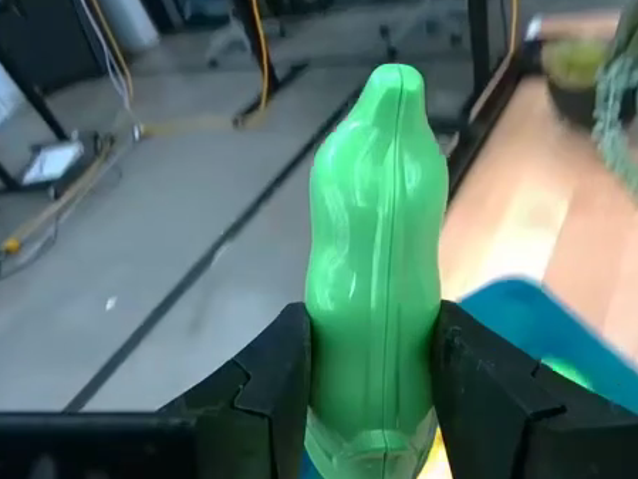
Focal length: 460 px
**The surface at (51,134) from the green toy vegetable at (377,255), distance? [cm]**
Roughly 390 cm in a straight line.

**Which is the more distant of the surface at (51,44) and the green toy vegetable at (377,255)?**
The surface at (51,44) is further away.

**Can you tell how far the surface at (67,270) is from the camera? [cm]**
Around 213 cm.

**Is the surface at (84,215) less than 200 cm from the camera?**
no

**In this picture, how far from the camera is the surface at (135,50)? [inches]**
The surface at (135,50) sits about 165 in away.

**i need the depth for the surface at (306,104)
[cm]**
Close to 265 cm.

